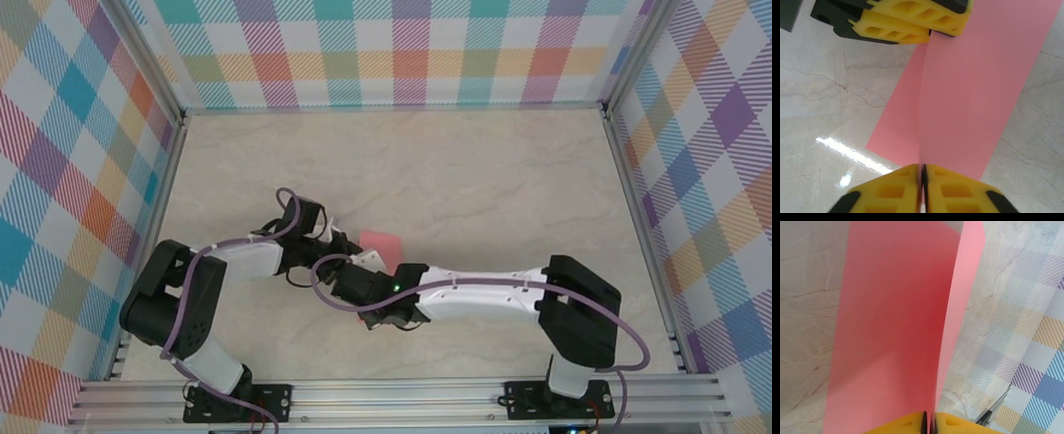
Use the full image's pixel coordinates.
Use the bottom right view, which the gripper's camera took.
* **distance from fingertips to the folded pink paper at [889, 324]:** 2 inches
